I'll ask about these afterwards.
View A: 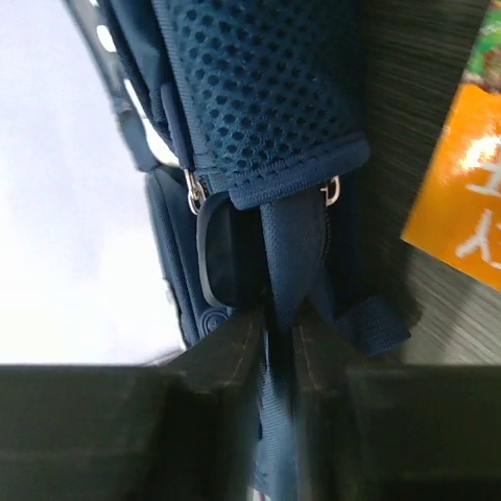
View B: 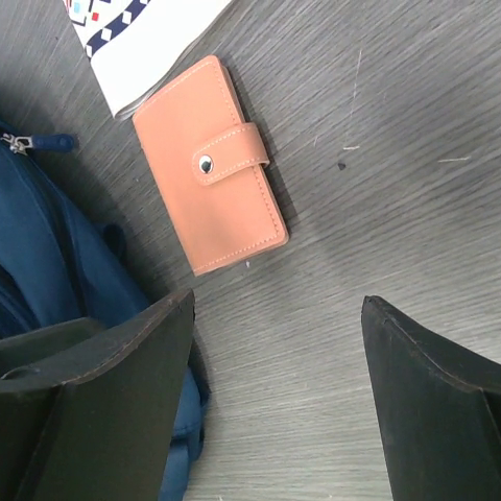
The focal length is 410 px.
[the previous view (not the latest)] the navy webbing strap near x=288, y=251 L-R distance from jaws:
4 millimeters right.
